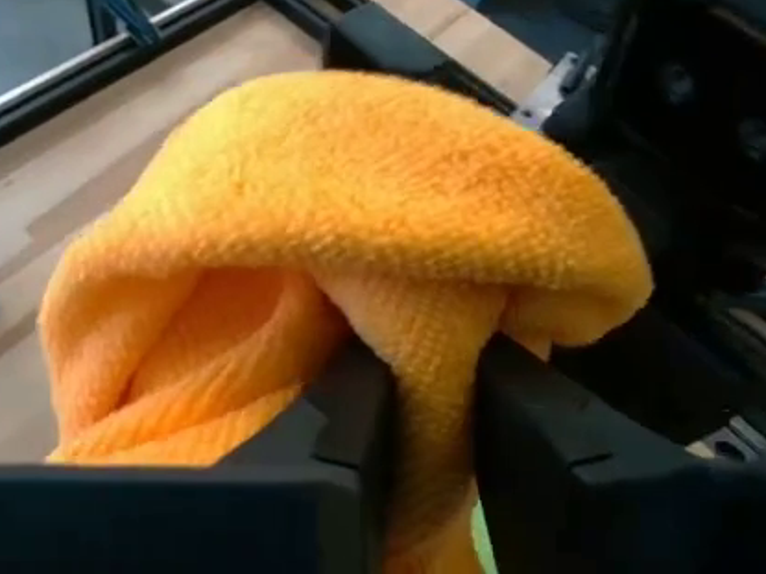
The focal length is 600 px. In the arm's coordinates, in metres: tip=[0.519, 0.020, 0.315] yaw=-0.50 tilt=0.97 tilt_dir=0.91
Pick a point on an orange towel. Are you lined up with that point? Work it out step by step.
Orange towel: at (421, 353)
Spot straight below the gripper: (279, 562)
Error right in the picture ~ -0.008 m, ignoring height (the point only appears right of the landing spot because of the viewpoint)
Error up in the picture ~ -0.010 m, ignoring height (the point only appears above the landing spot because of the viewpoint)
Picture right, in the arm's axes = (cos(yaw), sin(yaw)) = (cos(-0.50), sin(-0.50)) = (0.878, -0.479)
Picture up, in the arm's axes = (-sin(yaw), cos(yaw)) = (0.479, 0.878)
Move = error right * picture right + error up * picture up = -0.008 * (0.878, -0.479) + (-0.010) * (0.479, 0.878) = (-0.012, -0.005) m
New position = tip + move = (0.519, 0.020) + (-0.012, -0.005) = (0.507, 0.015) m
Length of the move = sqrt((-0.012)**2 + (-0.005)**2) = 0.013 m
Lined up (within 0.02 m)? 0.013 < 0.02, so yes
